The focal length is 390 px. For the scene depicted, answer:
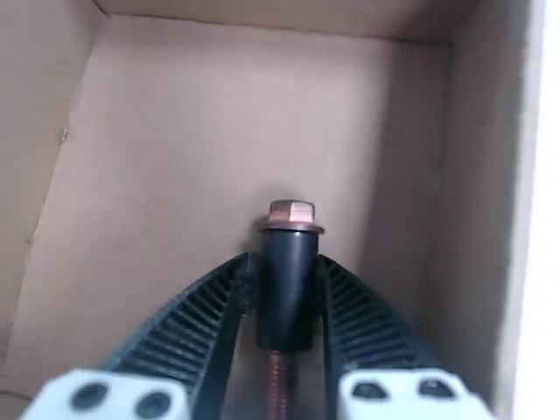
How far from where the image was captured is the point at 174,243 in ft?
0.454

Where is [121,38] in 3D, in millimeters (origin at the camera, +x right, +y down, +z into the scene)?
(-67, -69, 158)

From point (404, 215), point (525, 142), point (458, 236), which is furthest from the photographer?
point (404, 215)

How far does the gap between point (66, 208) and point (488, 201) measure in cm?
13.9

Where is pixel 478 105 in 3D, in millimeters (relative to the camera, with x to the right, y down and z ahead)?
(50, -28, 105)

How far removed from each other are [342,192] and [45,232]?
0.358 ft

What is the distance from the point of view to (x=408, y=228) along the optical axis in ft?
0.425

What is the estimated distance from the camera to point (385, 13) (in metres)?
0.132

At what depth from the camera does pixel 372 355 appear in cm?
8.6

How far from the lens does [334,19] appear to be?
139 mm

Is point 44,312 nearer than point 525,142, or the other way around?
point 525,142

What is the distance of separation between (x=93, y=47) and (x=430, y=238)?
14.8 cm

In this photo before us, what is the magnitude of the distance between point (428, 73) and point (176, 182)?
98mm

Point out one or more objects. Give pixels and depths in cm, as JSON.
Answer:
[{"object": "copper bolt", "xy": [290, 215], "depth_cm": 11.9}, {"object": "black sleeve", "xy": [283, 294], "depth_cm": 11.8}, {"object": "box", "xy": [175, 132], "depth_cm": 14.7}]

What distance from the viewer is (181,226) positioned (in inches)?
5.49

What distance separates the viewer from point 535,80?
0.272 ft

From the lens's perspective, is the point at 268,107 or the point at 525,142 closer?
the point at 525,142

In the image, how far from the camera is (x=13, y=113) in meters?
0.130
